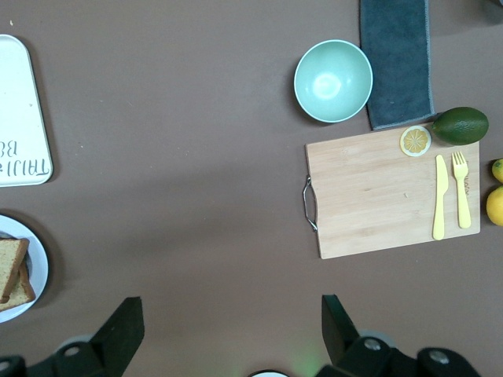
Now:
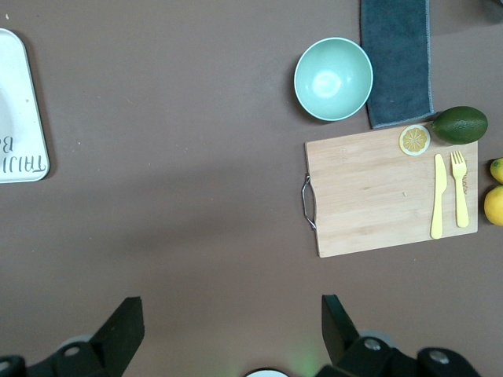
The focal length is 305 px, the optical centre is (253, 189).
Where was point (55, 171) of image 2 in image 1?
[58, 174]
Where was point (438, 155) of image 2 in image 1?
[439, 156]
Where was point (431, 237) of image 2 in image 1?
[433, 238]
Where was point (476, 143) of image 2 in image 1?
[477, 143]
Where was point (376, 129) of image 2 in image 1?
[377, 130]
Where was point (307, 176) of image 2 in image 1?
[308, 178]
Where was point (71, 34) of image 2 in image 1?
[74, 39]
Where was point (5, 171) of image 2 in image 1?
[9, 175]
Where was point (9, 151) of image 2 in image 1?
[13, 155]
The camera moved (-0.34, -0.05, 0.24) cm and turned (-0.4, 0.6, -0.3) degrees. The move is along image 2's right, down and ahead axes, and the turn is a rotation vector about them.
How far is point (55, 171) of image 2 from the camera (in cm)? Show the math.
In image 1: (58, 174)
Lens distortion: small
Corrected for the turn = (58, 174) rotated by (0.4, -0.6, 0.3) degrees = (53, 171)
Parallax in x = 53 - 55 = -2 px, too small to triangulate
Estimated depth ≈ 57.6 cm
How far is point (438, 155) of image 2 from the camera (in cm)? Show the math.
In image 1: (439, 156)
Lens distortion: small
Corrected for the turn = (439, 156) rotated by (0.4, -0.6, 0.3) degrees = (435, 155)
Parallax in x = 435 - 438 = -3 px, too small to triangulate
Estimated depth ≈ 57.5 cm
